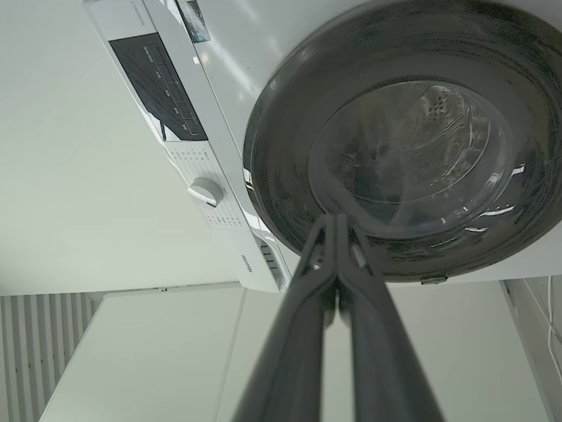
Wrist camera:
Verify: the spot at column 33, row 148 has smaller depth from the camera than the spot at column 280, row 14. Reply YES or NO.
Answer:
NO
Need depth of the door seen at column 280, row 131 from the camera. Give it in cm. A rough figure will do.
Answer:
44 centimetres
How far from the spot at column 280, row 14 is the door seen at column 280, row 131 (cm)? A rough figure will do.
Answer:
13 centimetres
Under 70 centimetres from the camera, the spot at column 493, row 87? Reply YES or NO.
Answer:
YES
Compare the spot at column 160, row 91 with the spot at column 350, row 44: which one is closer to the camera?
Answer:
the spot at column 350, row 44
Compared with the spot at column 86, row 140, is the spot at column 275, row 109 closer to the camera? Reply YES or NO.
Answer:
YES
